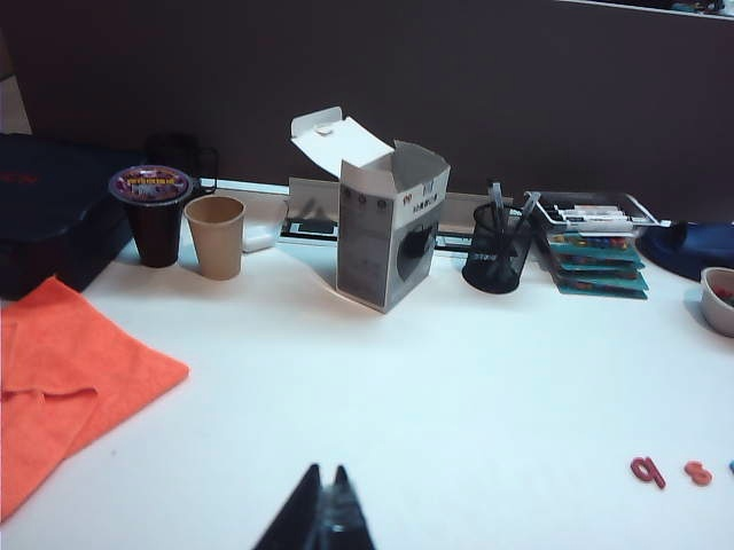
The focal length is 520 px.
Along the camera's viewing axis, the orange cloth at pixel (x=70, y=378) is 52.5cm out.
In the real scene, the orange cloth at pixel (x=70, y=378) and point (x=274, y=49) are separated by 52.7cm, point to point.
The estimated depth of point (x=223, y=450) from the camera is 48.5cm.
